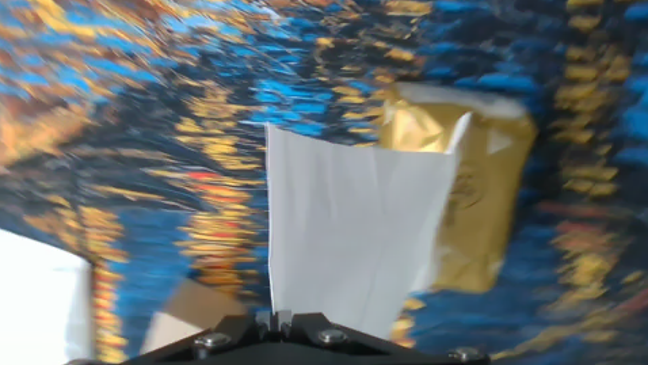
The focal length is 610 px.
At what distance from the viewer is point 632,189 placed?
456 millimetres

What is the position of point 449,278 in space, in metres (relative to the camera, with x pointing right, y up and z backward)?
(0.085, -0.065, -0.427)

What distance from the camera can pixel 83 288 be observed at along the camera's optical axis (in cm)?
50.9

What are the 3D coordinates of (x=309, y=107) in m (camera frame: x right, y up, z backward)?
(-0.011, 0.056, -0.456)

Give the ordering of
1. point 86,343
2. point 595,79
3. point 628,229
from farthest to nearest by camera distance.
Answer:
point 86,343
point 628,229
point 595,79

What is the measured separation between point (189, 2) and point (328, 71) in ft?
0.377

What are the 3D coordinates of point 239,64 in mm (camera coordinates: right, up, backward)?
(-63, 88, -451)

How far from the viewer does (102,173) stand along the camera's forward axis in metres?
0.484

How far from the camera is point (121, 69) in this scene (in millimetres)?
458

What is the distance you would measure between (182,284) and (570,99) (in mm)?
325

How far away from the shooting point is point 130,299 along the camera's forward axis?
1.688ft

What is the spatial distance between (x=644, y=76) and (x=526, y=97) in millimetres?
78

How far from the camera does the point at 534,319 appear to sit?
49.1 centimetres

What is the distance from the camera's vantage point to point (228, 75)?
45.4cm

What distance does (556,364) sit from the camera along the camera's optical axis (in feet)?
1.640

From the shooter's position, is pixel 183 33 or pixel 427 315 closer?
pixel 183 33

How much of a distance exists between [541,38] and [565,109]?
0.174ft

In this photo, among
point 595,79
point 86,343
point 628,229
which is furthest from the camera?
point 86,343

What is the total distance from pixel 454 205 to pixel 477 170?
0.027 m

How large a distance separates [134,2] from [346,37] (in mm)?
160

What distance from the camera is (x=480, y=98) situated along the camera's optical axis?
1.383 ft

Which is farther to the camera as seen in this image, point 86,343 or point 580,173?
point 86,343

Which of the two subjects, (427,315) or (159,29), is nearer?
(159,29)
